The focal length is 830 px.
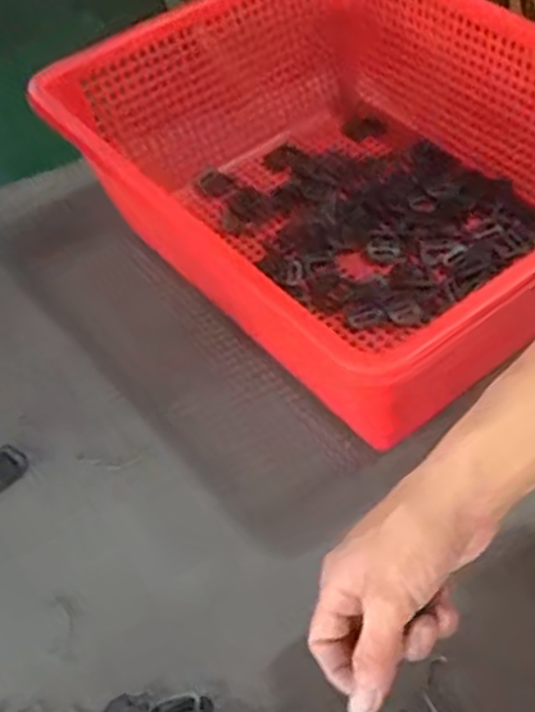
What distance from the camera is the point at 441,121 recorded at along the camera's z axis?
2.304 feet

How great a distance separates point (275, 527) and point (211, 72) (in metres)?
0.385

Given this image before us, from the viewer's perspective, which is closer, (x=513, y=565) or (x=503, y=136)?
(x=513, y=565)

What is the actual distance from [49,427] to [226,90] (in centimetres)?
31.8

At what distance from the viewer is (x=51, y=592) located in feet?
1.611

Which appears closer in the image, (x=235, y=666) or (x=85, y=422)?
(x=235, y=666)

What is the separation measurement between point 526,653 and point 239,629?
0.527ft

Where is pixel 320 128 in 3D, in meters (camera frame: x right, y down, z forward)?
(0.048, -0.201, 0.757)

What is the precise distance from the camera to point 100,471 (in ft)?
1.842

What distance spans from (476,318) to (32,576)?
11.64 inches

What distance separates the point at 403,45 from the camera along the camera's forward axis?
0.710 metres

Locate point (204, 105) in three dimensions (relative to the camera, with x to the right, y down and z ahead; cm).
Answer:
(-5.0, -20.3, 70.5)

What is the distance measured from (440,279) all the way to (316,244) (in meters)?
0.104

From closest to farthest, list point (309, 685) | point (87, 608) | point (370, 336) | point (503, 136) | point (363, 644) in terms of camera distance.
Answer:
point (363, 644) < point (309, 685) < point (87, 608) < point (370, 336) < point (503, 136)

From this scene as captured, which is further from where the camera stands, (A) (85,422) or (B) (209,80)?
(B) (209,80)

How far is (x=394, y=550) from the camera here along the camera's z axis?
358mm

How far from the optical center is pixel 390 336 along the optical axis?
585mm

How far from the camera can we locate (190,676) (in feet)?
1.480

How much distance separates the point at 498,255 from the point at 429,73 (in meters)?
0.184

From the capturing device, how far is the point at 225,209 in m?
0.694

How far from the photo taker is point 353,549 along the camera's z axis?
1.251 feet

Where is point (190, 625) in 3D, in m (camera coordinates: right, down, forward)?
(-0.044, 0.154, 0.473)

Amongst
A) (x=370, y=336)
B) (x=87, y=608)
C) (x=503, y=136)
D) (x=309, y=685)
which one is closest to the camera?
(x=309, y=685)
